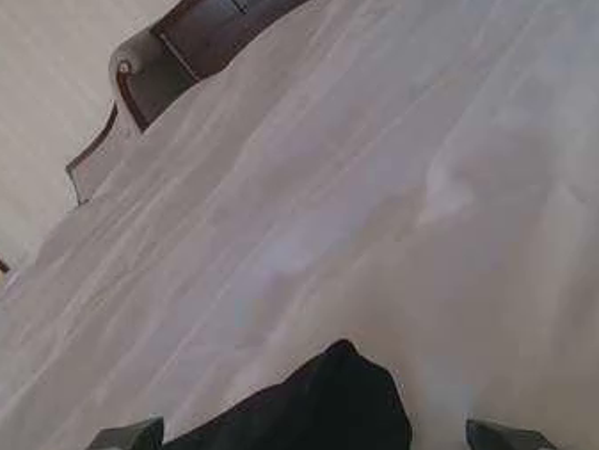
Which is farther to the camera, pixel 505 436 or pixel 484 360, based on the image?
pixel 484 360

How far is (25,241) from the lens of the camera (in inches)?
174.09

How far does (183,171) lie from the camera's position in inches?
29.88

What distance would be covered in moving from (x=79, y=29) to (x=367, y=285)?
12.516 feet

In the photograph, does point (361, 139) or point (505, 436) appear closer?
point (505, 436)

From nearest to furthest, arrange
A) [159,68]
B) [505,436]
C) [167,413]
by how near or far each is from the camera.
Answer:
[505,436], [167,413], [159,68]

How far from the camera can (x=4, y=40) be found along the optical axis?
3.844 metres

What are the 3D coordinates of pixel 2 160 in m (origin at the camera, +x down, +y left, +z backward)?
(-0.386, 1.799, -4.205)

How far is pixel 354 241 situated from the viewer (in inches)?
13.59

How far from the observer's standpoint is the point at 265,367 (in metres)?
0.299

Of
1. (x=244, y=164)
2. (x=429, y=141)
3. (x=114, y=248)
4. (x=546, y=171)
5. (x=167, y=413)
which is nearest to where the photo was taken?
(x=546, y=171)

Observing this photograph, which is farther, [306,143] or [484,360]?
[306,143]

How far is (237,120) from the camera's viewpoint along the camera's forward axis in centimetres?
82.9

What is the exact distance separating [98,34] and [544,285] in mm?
3862

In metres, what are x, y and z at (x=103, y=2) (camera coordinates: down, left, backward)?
(-1.150, 1.016, -3.671)

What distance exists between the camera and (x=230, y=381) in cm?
31.2

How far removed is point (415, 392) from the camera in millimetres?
222

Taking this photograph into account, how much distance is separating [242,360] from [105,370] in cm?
14.8

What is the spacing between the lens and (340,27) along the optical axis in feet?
2.903

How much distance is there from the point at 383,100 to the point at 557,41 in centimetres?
17.6

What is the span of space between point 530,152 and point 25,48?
4022 millimetres

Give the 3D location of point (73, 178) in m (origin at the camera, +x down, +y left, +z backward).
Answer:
(-0.268, 1.326, -4.085)
